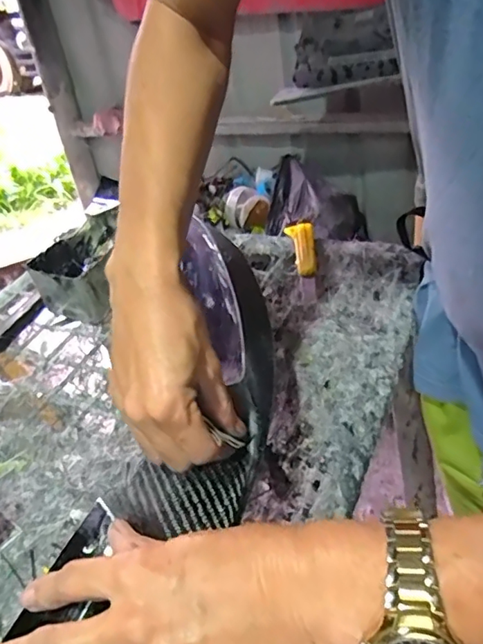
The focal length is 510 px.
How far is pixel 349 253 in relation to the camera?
0.68 m

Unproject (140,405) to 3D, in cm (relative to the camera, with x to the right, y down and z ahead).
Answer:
(-6.0, 5.0, 30.8)

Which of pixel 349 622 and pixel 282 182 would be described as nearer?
pixel 349 622

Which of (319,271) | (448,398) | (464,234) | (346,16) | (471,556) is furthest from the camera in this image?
(346,16)

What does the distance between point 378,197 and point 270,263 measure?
143.4 centimetres

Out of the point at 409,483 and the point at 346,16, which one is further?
the point at 346,16

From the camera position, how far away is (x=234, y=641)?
8.50 inches

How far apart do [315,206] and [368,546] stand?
1587mm

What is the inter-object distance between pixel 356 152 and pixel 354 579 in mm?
1836

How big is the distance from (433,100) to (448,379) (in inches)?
13.34

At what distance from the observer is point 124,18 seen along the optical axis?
6.391ft

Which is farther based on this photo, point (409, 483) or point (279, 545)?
point (409, 483)

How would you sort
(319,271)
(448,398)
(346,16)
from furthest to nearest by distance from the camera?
(346,16) → (319,271) → (448,398)

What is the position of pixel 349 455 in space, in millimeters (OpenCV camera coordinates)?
(93, 115, 443)

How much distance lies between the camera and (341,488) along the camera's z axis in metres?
0.42

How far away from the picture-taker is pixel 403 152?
1792mm

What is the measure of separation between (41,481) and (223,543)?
0.31m

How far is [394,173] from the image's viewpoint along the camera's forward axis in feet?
6.44

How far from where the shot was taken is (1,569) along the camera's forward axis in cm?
41.8

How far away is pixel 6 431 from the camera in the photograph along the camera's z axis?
0.56m

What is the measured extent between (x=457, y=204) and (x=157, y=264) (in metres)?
0.19

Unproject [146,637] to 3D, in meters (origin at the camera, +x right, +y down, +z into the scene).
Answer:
(-0.041, 0.135, 0.219)

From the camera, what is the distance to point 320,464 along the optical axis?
1.441 feet
